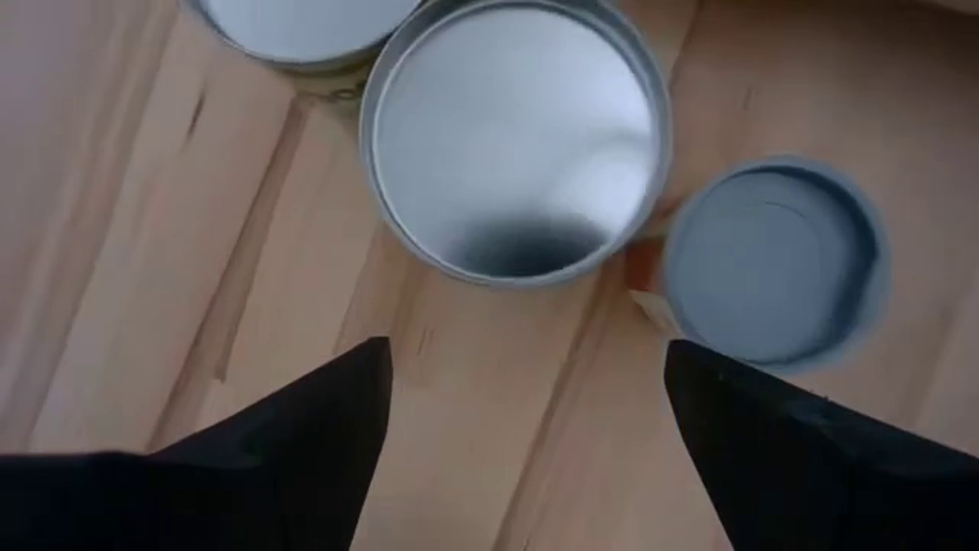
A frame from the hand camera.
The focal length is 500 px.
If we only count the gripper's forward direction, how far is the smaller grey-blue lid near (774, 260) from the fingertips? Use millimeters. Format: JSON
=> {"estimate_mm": 40}
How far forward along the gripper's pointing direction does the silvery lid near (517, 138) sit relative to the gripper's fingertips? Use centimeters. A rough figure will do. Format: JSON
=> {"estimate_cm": 4}
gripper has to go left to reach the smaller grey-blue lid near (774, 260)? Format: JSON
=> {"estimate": false}
